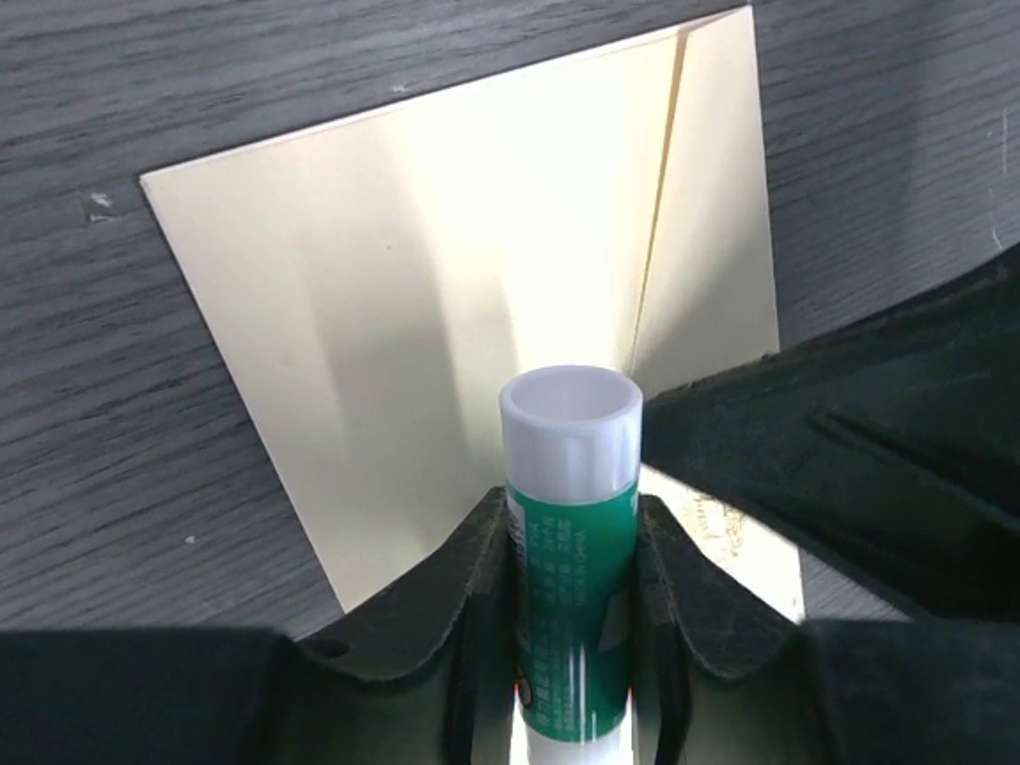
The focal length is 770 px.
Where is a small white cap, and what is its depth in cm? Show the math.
Pixel: (568, 405)
Edge pixels: (502, 434), (639, 434)
Size in the image = 639 - 502 = 137 px
Real size ~ 1.8 cm
Depth = focal length * real size / size in the image = 770 * 1.8 / 137 = 10.1 cm
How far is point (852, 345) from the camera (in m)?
0.13
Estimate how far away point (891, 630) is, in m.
0.04
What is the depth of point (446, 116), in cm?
12.1
